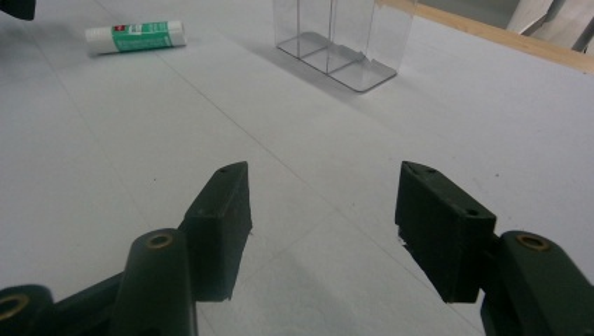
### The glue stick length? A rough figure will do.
10 cm

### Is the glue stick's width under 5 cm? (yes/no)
yes

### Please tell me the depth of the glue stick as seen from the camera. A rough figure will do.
31 cm

